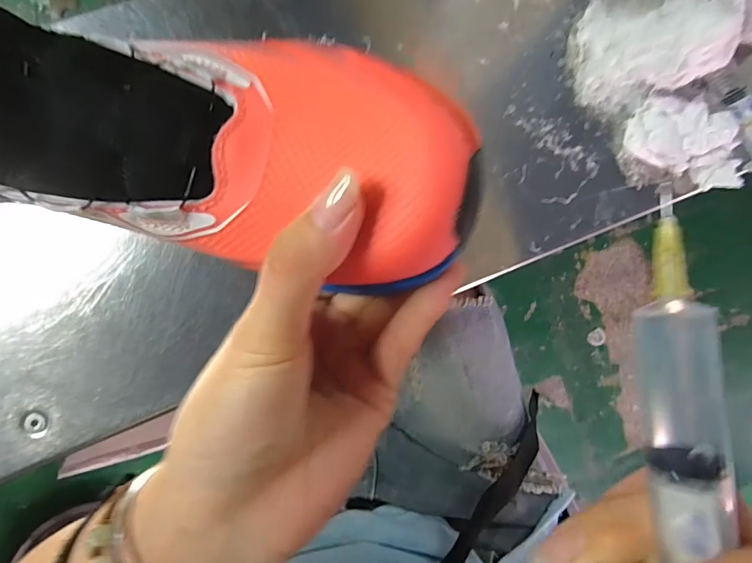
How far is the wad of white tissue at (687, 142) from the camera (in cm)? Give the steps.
Edge pixels: (620, 142), (741, 142)
Actual span ≈ 8.0 cm
Apparent span = 741 − 620 = 121 px
Focal length ≈ 430 px
Distance from the camera = focal length × actual span ÷ apparent span = 430 × 8.0 ÷ 121 = 28.4 cm
